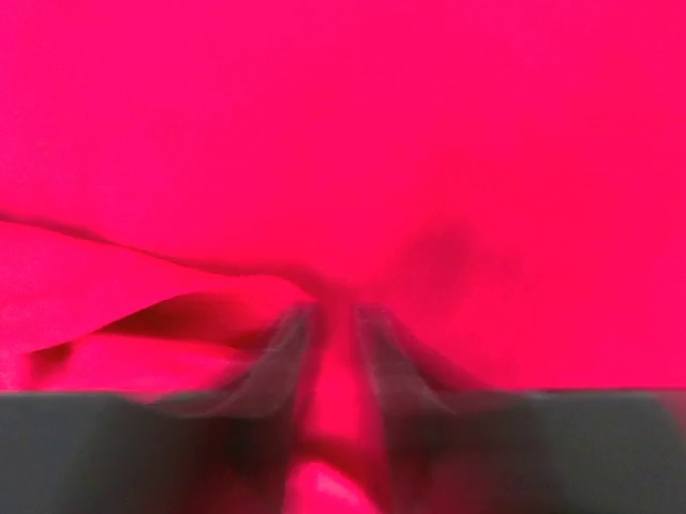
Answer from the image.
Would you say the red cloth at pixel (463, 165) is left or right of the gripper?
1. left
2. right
2
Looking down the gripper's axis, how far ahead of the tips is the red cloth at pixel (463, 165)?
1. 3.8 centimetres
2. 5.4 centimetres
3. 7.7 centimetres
1
